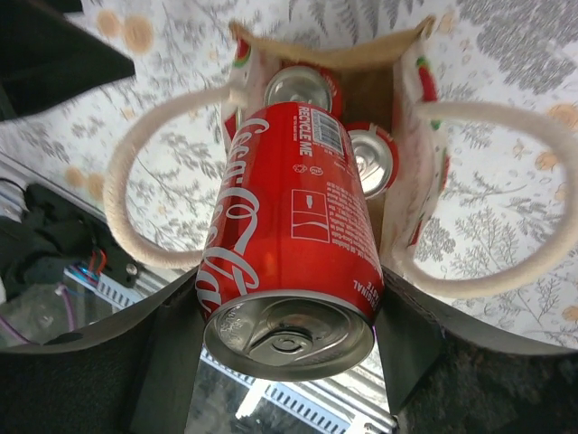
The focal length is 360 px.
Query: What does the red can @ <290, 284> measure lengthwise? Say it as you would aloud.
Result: eleven centimetres
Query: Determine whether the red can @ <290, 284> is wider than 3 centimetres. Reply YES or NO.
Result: YES
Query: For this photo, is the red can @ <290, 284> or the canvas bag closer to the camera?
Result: the red can
